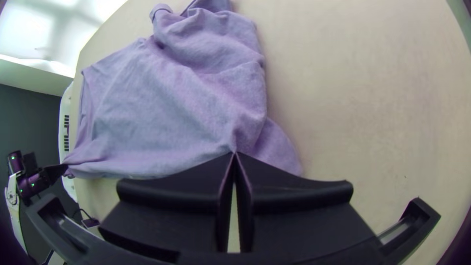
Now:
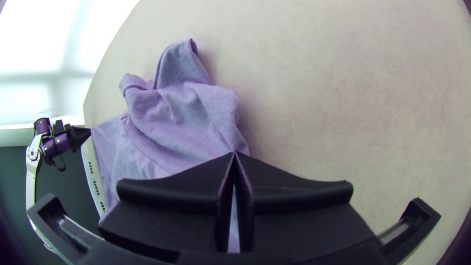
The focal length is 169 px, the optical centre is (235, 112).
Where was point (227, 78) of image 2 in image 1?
[249, 16]
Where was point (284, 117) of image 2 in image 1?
[284, 40]
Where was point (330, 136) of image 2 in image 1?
[315, 55]
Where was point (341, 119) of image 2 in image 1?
[322, 47]
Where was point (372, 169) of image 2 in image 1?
[345, 82]
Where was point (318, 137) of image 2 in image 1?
[307, 54]
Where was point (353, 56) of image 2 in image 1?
[332, 17]
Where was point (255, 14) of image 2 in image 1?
out of view
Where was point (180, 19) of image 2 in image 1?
out of view
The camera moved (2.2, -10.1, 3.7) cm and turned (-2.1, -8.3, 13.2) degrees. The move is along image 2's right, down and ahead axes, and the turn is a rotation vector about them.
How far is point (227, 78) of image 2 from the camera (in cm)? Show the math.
In image 1: (249, 16)
Lens distortion: too large to triangulate
Depth by eye ≈ 14.3 cm
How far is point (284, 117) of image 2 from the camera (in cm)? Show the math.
In image 1: (284, 40)
Lens distortion: too large to triangulate
Depth by eye ≈ 11.9 cm
